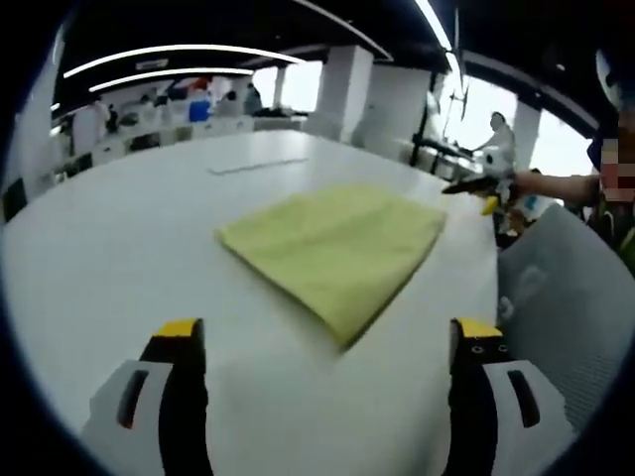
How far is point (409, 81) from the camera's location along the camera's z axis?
3.635 metres

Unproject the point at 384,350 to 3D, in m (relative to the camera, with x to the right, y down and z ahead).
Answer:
(0.049, 0.098, 0.151)

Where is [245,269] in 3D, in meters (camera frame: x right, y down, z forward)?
(-0.083, 0.038, 0.207)

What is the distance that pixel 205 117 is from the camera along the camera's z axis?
188.2 cm

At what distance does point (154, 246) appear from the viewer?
0.661 feet

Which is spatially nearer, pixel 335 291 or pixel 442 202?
pixel 335 291

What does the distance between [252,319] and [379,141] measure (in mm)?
5065

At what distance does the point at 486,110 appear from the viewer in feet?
9.006

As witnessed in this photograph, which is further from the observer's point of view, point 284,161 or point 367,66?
point 367,66

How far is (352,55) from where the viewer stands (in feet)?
10.686

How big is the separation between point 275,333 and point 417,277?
176 mm

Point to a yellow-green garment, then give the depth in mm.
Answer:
[332,248], 259 mm

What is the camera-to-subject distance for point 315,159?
0.640 metres

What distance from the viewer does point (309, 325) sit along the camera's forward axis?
0.165 meters

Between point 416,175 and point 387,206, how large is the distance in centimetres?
41.9

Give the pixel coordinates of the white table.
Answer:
[129,248]

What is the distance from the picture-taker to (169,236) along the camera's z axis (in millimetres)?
223

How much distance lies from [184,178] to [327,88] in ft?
15.381

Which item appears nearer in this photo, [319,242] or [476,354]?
[476,354]
